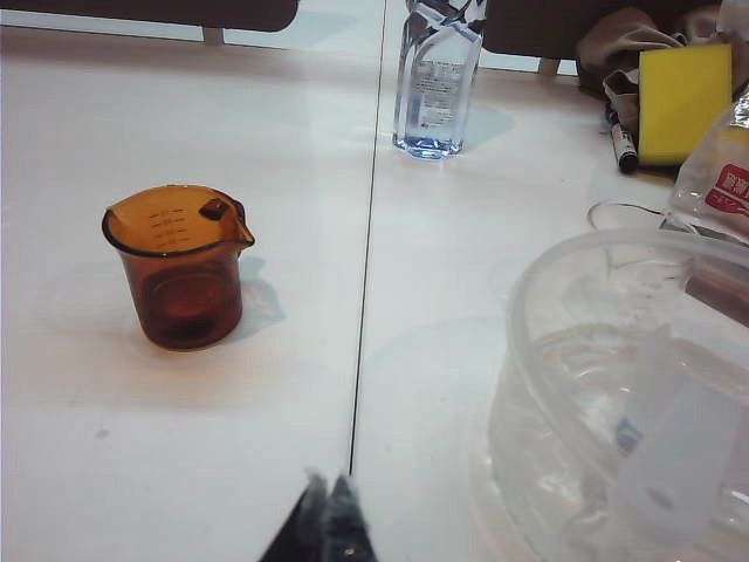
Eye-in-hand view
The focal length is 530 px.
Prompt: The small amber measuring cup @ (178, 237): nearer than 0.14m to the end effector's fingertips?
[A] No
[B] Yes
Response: A

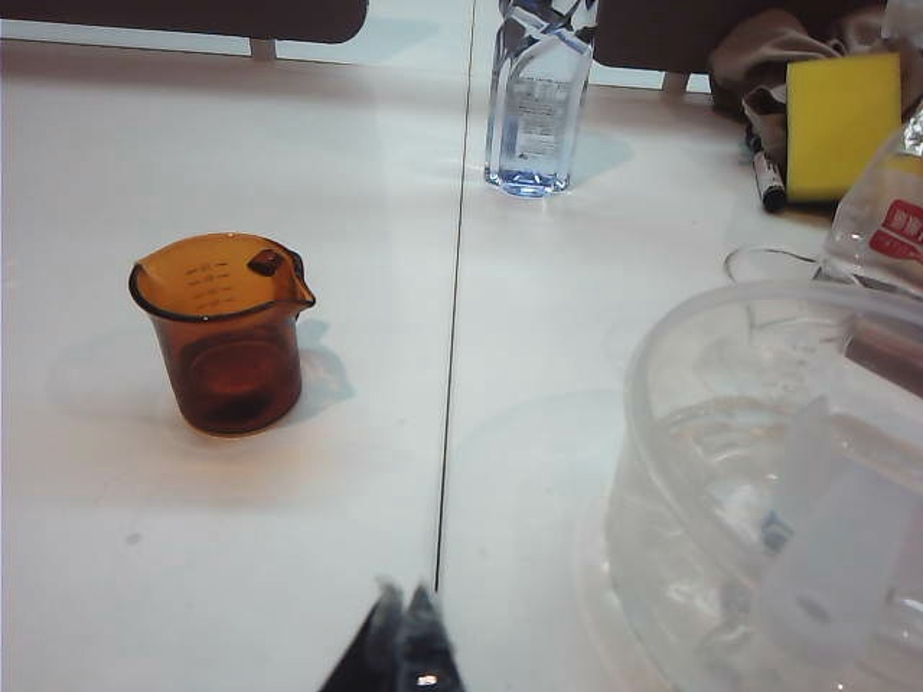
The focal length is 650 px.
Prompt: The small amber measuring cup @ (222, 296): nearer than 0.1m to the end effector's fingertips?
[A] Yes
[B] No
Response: B

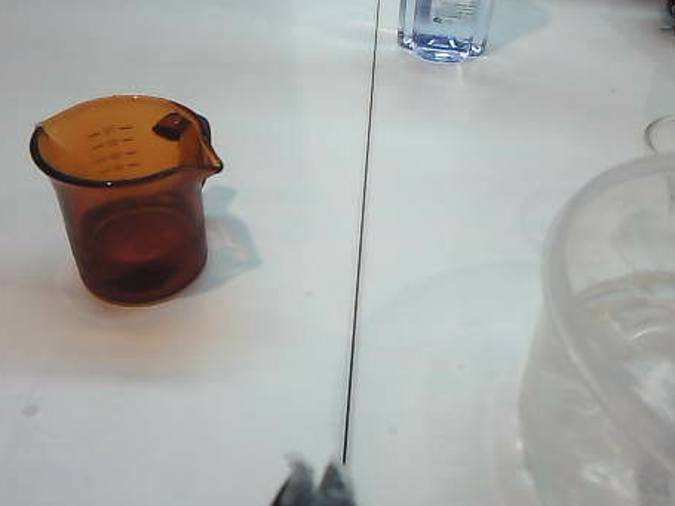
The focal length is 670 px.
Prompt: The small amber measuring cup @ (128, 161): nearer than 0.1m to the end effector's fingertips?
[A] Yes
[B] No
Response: B

